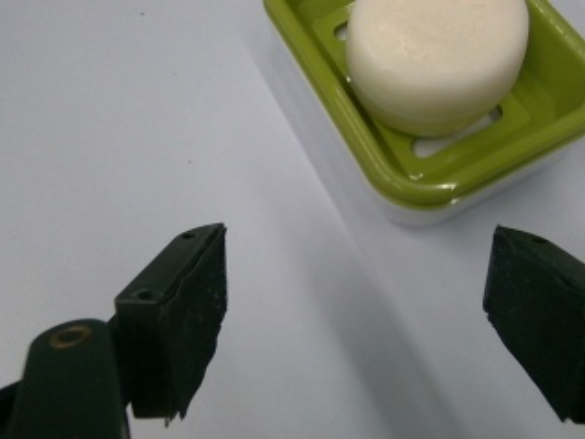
Out of the spot at 187,150 and the green rectangular slotted dish near 562,101, the one further from the camera is the spot at 187,150.
The round white bar near 436,57 has a depth from the camera of 0.13 m.
The camera is separated from the spot at 244,39 by 0.20 m.
The z-distance from the camera to the spot at 556,79 is 0.15 m.
A straight line from the round white bar near 436,57 to the green rectangular slotted dish near 562,101 would be 0.06 m long.
From the lens, the spot at 353,399 is about 0.15 m away.
